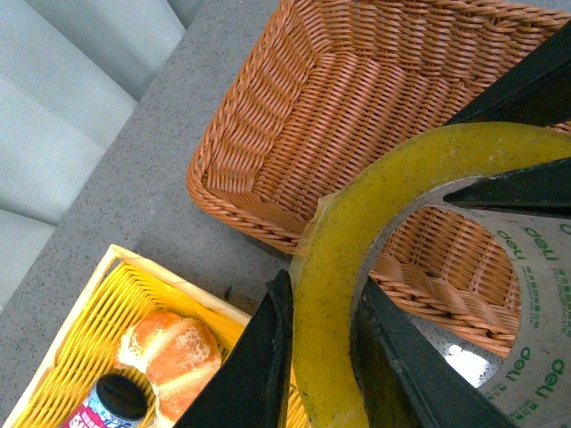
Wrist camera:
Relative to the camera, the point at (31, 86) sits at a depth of 31.3 centimeters.
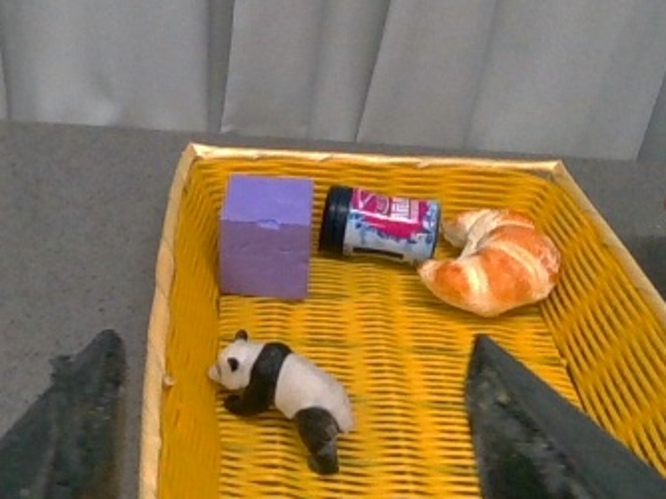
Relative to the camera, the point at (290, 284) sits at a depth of 52.1 centimeters.
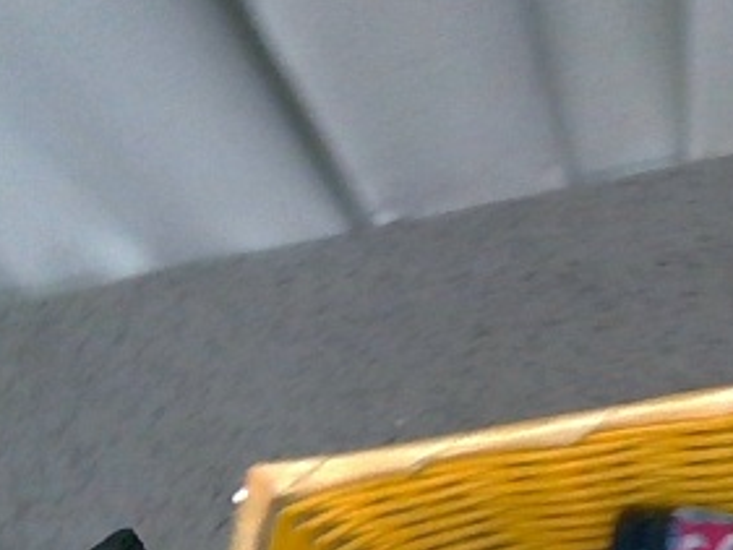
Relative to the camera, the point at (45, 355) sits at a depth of 44.7 centimeters.
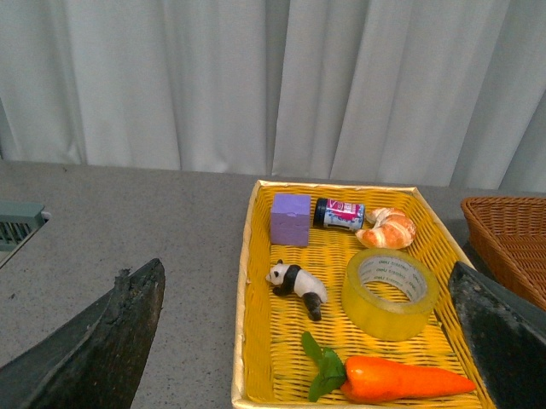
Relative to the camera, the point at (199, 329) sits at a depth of 40.3 centimeters.
